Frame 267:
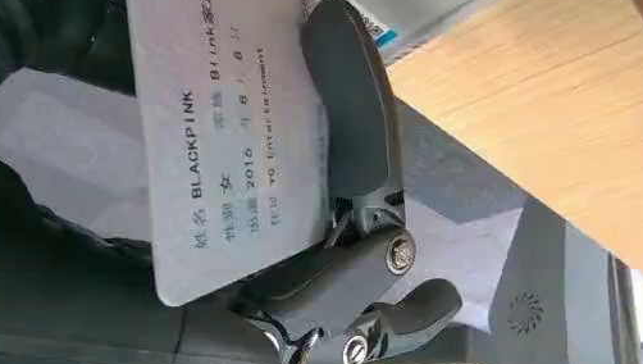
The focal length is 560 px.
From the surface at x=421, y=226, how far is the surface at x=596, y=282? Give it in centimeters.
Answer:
91.7 cm.
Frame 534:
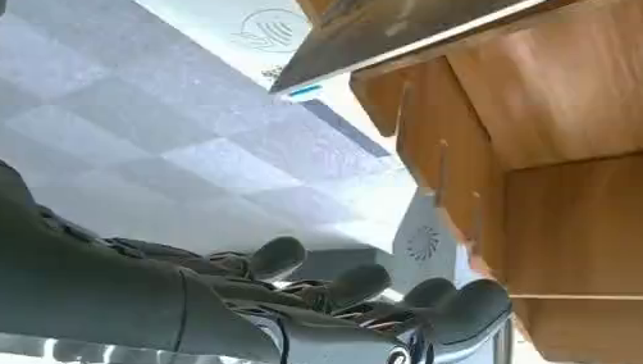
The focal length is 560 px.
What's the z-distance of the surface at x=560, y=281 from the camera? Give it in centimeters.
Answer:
18.9 cm.
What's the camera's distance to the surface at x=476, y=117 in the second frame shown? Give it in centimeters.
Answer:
21.0 cm.
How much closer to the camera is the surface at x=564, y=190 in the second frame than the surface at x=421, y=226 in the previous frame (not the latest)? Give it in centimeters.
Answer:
192.6 cm.
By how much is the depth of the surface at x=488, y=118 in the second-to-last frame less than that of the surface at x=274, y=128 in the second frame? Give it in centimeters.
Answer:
192.5 cm.
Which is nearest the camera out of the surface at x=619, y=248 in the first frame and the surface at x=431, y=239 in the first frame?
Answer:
The surface at x=619, y=248 in the first frame.
